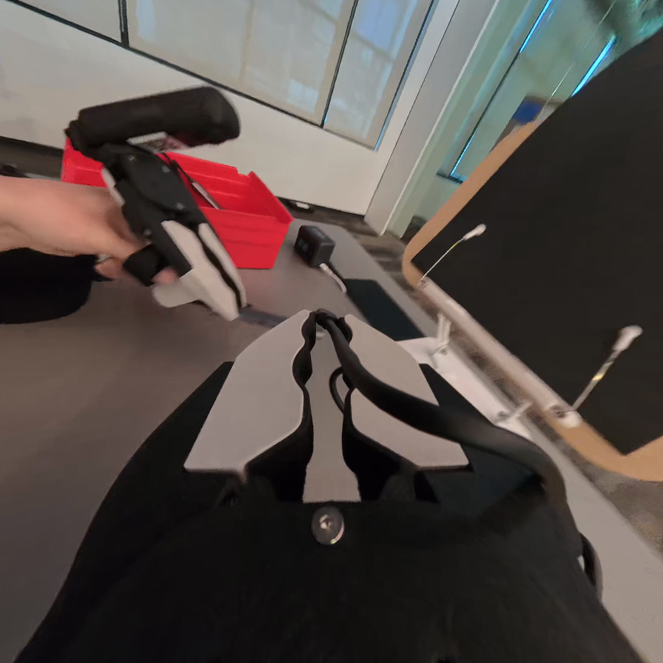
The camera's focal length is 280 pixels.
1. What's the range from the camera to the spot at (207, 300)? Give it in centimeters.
23.6 cm.
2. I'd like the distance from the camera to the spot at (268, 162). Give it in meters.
2.645 m.
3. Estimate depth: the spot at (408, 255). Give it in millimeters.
396 mm.
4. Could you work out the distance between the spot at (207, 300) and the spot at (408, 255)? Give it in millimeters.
281 mm.
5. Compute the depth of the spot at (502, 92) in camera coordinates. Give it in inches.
133.0 in.
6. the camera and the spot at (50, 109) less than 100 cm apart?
No.
